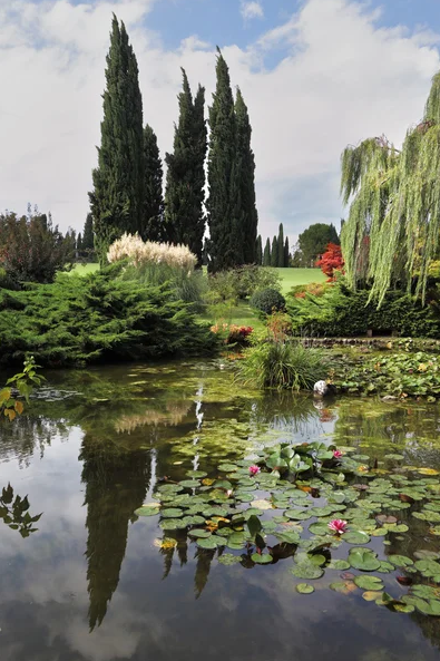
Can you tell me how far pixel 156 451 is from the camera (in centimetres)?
376

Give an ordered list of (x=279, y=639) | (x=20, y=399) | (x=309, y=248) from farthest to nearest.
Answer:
(x=309, y=248) > (x=20, y=399) > (x=279, y=639)

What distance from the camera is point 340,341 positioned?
11.3 meters

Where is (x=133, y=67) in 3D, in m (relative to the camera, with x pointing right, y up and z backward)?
(-3.64, 11.01, -20.70)

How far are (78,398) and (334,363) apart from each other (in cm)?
411

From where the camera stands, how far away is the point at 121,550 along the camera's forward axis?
2.33 metres

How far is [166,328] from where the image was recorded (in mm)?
9212

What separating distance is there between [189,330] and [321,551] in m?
7.49

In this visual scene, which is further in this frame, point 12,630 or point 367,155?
point 367,155

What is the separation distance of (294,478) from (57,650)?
1.81 meters

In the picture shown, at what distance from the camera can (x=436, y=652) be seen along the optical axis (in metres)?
1.68

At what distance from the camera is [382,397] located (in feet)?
19.2

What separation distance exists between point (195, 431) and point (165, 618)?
2487 mm

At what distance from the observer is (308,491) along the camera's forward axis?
297 cm

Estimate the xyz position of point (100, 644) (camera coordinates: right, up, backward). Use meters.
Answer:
(-0.41, -1.09, -1.72)

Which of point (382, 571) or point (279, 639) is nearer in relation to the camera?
point (279, 639)

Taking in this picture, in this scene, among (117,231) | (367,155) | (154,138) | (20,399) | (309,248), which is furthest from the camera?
(309,248)

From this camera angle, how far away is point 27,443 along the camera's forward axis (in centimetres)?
402

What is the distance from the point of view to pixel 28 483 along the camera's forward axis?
10.4ft

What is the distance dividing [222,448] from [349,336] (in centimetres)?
880

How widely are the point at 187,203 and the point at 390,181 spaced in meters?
13.9

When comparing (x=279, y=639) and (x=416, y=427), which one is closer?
(x=279, y=639)

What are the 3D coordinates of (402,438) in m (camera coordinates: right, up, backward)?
(1.54, -0.91, -4.19)
